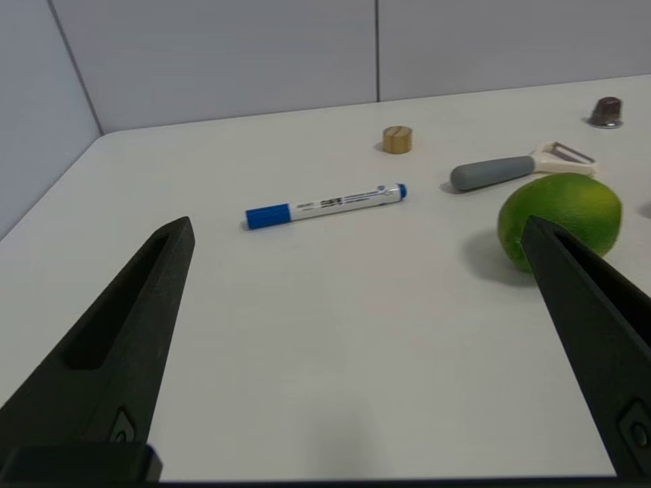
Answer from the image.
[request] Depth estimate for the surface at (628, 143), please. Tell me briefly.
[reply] About 458 mm from the camera.
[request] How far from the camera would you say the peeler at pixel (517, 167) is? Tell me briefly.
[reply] Roughly 404 mm.
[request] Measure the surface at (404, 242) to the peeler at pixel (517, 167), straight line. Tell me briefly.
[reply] Roughly 147 mm in a straight line.
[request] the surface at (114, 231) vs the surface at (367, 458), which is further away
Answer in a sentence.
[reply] The surface at (114, 231) is further away.
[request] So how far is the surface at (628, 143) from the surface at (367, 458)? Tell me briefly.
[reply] Best guess: 444 mm.
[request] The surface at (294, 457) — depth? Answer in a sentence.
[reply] That's 213 mm.
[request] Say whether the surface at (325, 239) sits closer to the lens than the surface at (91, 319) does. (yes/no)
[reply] no
